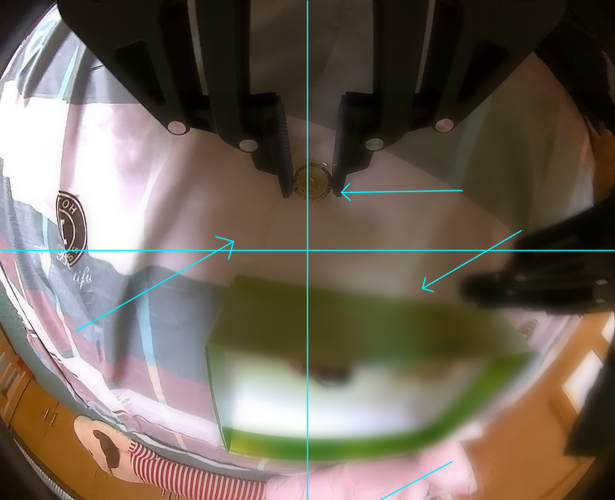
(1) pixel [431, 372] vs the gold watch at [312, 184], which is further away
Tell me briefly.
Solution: Pixel [431, 372].
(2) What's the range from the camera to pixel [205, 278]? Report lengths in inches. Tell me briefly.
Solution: I'd say 6.7 inches.
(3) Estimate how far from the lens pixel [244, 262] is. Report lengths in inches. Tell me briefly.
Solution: Looks like 6.5 inches.
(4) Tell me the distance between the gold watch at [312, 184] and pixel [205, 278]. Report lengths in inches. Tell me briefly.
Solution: They're about 4.3 inches apart.
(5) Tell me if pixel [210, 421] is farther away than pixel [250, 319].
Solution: Yes
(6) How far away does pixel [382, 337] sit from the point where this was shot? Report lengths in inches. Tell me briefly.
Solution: Estimated at 5.4 inches.
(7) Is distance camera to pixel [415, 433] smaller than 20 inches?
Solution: Yes
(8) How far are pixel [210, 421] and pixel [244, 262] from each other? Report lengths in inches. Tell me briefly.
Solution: Around 12.2 inches.
